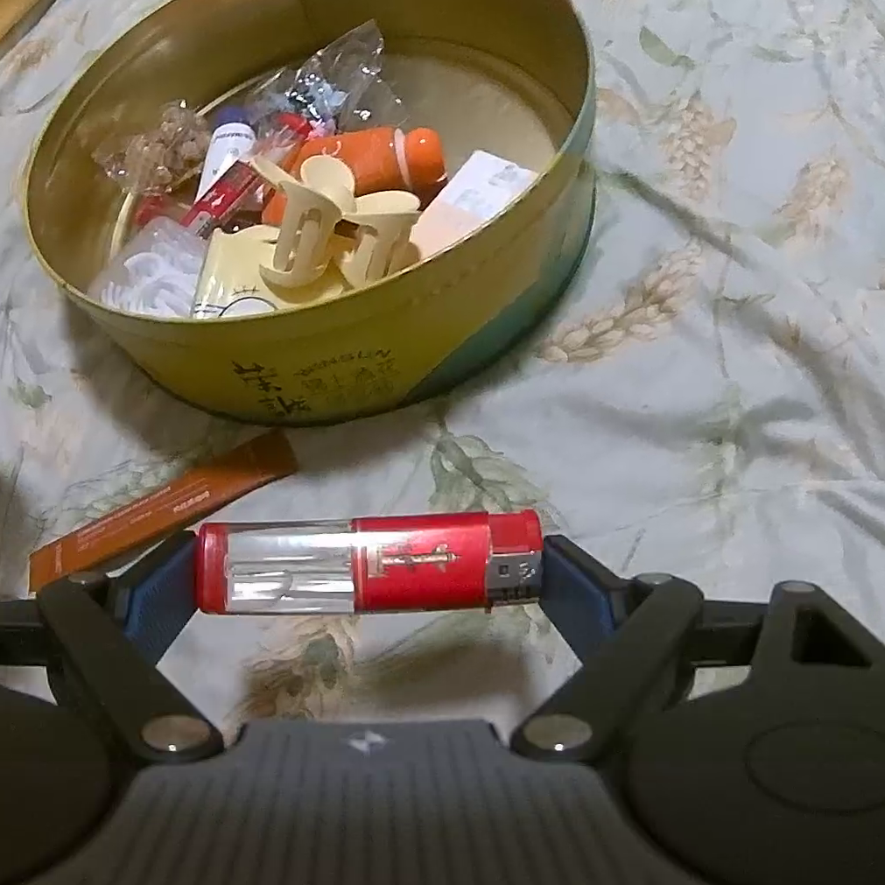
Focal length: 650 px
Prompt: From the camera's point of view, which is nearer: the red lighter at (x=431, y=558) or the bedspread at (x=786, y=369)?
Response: the red lighter

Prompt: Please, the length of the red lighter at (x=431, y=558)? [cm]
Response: 7.0 centimeters

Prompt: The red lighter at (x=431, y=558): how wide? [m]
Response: 0.019 meters

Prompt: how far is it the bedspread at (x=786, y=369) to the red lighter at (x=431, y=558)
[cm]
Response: 18.5 centimeters

